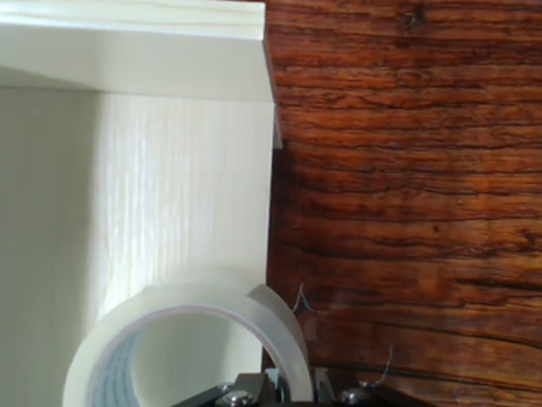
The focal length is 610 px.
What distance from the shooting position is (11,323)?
0.318 metres

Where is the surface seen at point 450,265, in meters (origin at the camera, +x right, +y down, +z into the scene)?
(0.169, 0.059, 0.566)

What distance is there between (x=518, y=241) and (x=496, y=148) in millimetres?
90

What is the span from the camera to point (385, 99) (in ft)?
1.869

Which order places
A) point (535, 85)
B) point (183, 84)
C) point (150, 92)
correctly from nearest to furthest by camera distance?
1. point (183, 84)
2. point (150, 92)
3. point (535, 85)

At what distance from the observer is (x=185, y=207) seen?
314 mm

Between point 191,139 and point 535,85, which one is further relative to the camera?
point 535,85

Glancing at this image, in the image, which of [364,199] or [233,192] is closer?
[233,192]

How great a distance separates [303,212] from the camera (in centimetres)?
57.2

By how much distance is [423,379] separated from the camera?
1.855ft

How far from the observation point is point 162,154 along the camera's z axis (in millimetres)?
315

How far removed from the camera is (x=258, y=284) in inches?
12.16

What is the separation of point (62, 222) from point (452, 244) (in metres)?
0.373

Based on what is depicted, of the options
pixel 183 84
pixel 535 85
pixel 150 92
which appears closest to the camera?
pixel 183 84

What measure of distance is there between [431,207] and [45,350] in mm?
371

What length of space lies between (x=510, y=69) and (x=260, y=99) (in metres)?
0.356

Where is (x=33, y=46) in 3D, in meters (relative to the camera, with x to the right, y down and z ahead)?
(-0.085, -0.056, 0.227)

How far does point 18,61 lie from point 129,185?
0.084 m

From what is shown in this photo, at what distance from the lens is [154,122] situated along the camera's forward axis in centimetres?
31.5

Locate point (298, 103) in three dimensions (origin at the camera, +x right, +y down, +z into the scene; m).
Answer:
(0.025, -0.094, 0.573)

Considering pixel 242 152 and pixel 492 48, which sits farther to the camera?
pixel 492 48

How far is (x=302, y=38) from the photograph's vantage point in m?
0.573
